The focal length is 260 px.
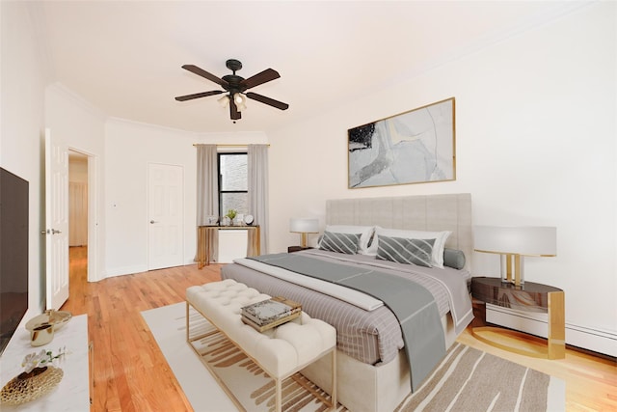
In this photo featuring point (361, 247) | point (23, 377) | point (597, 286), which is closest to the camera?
point (23, 377)

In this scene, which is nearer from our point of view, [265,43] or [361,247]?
[265,43]

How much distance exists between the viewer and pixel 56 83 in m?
3.30

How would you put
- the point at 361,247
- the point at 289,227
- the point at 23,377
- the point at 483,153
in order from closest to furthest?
the point at 23,377 < the point at 483,153 < the point at 361,247 < the point at 289,227

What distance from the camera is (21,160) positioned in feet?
6.86

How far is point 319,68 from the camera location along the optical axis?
303 centimetres

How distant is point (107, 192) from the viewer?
14.9 ft

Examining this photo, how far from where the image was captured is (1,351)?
1031mm

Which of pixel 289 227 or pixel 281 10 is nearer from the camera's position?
pixel 281 10

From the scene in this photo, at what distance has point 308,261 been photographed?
2729 millimetres

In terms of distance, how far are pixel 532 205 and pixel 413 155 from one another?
126cm

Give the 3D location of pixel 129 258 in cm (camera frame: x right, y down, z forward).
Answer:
(-328, 95, 478)

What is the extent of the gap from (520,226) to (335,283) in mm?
1656

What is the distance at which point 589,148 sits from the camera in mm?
2107

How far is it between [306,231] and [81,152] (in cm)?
363

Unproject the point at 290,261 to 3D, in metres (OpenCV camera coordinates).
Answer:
(-0.19, 0.59, 2.75)

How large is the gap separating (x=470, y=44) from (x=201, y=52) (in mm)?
2728

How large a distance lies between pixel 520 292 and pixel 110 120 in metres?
6.13

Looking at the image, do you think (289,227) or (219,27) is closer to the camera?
(219,27)

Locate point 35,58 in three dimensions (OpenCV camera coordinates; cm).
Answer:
(-255, -137, 243)

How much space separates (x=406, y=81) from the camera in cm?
323

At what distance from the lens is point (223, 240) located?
5.45m

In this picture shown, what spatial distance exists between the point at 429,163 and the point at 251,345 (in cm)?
267
